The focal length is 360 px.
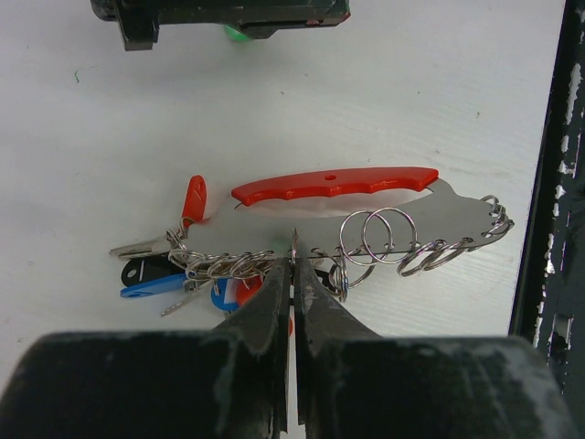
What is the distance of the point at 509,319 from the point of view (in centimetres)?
20.8

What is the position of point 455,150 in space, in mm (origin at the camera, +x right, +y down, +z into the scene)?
(102, -44, 229)

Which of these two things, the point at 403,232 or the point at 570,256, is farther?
the point at 570,256

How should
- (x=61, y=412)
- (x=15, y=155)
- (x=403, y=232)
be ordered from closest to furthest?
(x=61, y=412), (x=403, y=232), (x=15, y=155)

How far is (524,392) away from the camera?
30 millimetres

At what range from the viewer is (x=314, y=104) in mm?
233

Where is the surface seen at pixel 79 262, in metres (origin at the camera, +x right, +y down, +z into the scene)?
(-0.130, 0.026, 0.209)

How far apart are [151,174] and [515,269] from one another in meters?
0.231

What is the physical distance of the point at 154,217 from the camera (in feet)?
0.708

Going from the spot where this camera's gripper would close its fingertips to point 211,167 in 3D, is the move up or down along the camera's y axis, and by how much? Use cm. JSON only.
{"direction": "up", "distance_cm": 5.1}

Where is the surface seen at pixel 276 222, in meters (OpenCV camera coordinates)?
(-0.010, 0.002, 0.168)

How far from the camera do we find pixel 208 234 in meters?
0.173

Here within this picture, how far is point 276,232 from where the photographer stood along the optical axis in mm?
163

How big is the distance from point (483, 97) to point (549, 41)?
2.73 inches

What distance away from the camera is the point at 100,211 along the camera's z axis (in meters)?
0.216

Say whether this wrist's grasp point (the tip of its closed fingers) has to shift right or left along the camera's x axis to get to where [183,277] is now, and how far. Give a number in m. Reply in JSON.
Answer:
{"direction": "left", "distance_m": 0.061}

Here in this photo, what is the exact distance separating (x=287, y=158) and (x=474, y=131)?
0.124 meters

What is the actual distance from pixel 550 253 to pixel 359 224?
0.141 metres

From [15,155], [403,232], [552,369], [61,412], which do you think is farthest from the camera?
[15,155]

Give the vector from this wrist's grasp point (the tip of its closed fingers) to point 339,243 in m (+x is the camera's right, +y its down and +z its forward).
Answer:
(0.020, -0.009, 0.001)

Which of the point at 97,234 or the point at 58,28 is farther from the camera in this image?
the point at 58,28

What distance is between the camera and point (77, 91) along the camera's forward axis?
0.232 meters

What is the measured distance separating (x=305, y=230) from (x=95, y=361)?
129mm

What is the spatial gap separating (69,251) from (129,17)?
155 millimetres

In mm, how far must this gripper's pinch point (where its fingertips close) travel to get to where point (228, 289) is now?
51

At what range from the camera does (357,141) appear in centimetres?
22.9

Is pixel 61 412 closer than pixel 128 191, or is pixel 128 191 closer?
pixel 61 412
